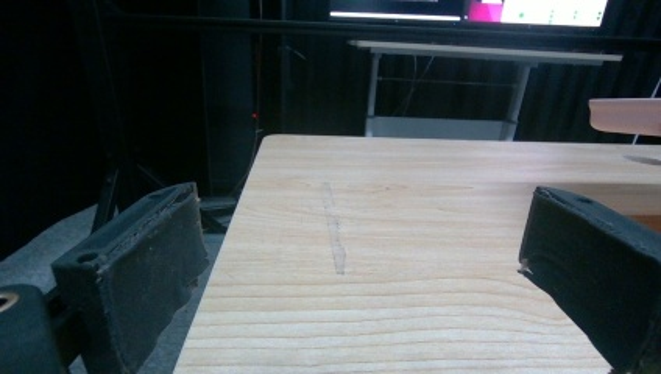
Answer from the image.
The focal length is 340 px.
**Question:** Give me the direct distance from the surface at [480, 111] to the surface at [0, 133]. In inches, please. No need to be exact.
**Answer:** 60 inches

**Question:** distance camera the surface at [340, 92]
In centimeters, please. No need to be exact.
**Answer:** 120 centimeters

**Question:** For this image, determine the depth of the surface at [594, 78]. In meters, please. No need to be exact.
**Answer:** 1.34 meters

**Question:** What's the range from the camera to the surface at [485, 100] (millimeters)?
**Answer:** 1310 millimeters

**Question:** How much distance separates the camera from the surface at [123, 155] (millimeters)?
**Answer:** 786 millimeters

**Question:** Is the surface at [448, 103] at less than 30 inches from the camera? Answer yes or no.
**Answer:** no

